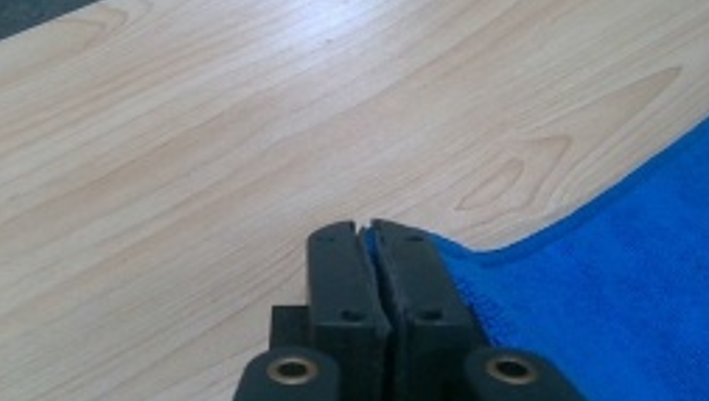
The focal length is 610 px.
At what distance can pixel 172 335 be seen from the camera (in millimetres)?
196

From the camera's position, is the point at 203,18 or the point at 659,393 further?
the point at 203,18

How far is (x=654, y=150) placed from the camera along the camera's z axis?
0.845 ft

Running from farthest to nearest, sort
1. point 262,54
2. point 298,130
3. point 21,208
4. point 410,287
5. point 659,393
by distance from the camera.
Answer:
point 262,54, point 298,130, point 21,208, point 659,393, point 410,287

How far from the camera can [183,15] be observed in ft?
0.940

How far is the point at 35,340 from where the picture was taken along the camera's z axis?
0.191m

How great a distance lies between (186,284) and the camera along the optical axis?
0.207 meters

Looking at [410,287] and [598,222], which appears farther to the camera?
[598,222]

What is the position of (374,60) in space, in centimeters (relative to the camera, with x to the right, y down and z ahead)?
(0.8, -6.2, 27.7)

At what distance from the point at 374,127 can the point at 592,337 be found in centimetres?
11.5

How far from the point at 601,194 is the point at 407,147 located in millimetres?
75

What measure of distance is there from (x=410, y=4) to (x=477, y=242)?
0.134m

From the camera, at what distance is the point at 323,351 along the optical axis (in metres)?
0.082

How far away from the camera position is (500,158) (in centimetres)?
24.9

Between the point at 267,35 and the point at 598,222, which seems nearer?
the point at 598,222

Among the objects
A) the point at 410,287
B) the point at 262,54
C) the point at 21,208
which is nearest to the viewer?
the point at 410,287

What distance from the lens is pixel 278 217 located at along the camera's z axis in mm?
226

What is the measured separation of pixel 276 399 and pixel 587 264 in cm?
17.4

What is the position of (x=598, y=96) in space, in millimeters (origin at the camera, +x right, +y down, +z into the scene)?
(103, -44, 273)

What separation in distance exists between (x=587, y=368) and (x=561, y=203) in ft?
0.223

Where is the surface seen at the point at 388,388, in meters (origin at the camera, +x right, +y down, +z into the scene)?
(0.005, 0.027, 0.086)

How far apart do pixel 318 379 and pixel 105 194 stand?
7.14 inches

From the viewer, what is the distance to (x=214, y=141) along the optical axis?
9.63 inches
